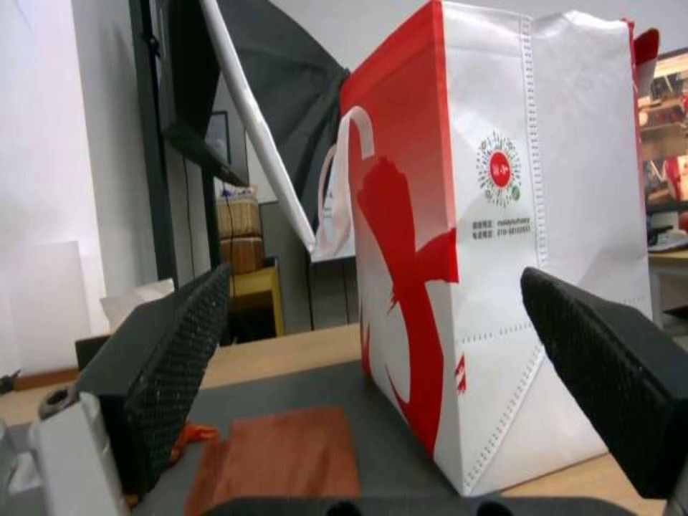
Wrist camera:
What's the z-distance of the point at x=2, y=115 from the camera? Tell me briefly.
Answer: 78.6 cm from the camera.
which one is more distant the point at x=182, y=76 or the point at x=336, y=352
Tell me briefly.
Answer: Farther: the point at x=182, y=76
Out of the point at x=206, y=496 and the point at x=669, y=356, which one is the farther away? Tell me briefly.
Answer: Farther: the point at x=206, y=496
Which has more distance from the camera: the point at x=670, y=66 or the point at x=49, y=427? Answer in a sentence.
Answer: The more distant is the point at x=670, y=66.
